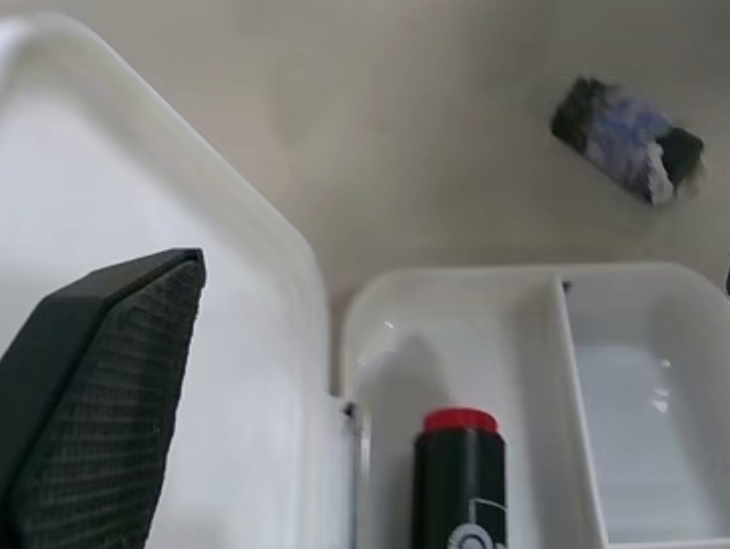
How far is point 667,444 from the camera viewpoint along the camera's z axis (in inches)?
6.62

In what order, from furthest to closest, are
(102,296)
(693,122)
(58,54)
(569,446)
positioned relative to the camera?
(693,122) → (569,446) → (58,54) → (102,296)

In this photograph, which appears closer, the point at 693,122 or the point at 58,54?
the point at 58,54

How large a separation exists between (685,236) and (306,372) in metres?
0.10

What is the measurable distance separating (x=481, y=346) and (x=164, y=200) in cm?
8.2

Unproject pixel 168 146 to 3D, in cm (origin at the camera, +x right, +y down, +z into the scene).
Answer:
(-3.5, -2.3, 14.0)

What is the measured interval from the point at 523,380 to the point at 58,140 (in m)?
0.11

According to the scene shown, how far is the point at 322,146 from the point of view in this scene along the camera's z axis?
217 mm

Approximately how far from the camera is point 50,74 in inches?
4.68

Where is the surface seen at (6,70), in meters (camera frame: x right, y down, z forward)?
(-0.050, -0.029, 0.112)

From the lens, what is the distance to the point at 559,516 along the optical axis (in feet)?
0.53

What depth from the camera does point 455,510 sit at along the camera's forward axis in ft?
0.49

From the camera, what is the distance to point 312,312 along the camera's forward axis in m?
0.18

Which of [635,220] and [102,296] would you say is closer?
[102,296]

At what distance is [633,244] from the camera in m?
0.20

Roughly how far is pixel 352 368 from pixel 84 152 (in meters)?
0.08

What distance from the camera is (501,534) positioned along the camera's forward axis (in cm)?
15.1

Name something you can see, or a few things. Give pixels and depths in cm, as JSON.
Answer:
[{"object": "small dark grey clip", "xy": [631, 136], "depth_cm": 20.1}]
